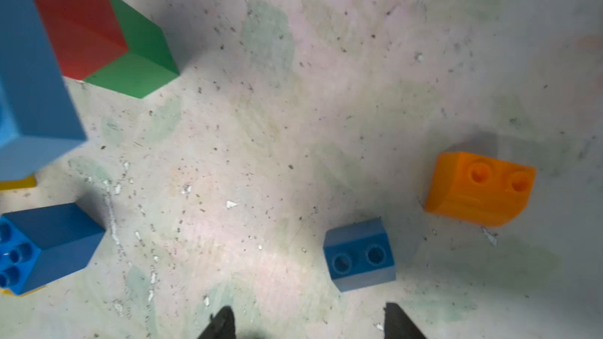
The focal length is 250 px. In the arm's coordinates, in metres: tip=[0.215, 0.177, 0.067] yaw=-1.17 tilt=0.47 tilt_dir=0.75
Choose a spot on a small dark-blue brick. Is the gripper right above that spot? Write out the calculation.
Small dark-blue brick: at (360, 255)
Going straight down, the gripper lands at: (321, 259)
Error right in the picture: about 0.022 m
Error up in the picture: about 0.013 m
Picture right, in the arm's axes = (cos(yaw), sin(yaw)) = (cos(-1.17), sin(-1.17)) = (0.390, -0.921)
Picture up, in the arm's axes = (-sin(yaw), cos(yaw)) = (0.921, 0.390)
Move = error right * picture right + error up * picture up = 0.022 * (0.390, -0.921) + 0.013 * (0.921, 0.390) = (0.021, -0.015) m
New position = tip + move = (0.215, 0.177) + (0.021, -0.015) = (0.236, 0.162) m
Distance to move = sqrt(0.021^2 + (-0.015)^2) = 0.026 m
Lined up (within 0.02 m)? 0.026 >= 0.02, so no
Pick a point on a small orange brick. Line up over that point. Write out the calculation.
Small orange brick: at (480, 188)
Going straight down, the gripper lands at: (321, 259)
Error right in the picture: about 0.072 m
Error up in the picture: about 0.044 m
Picture right, in the arm's axes = (cos(yaw), sin(yaw)) = (cos(-1.17), sin(-1.17)) = (0.390, -0.921)
Picture up, in the arm's axes = (-sin(yaw), cos(yaw)) = (0.921, 0.390)
Move = error right * picture right + error up * picture up = 0.072 * (0.390, -0.921) + 0.044 * (0.921, 0.390) = (0.069, -0.049) m
New position = tip + move = (0.215, 0.177) + (0.069, -0.049) = (0.284, 0.128) m
Distance to move = sqrt(0.069^2 + (-0.049)^2) = 0.085 m
Lined up to begin with (within 0.02 m)? 0.085 >= 0.02, so no
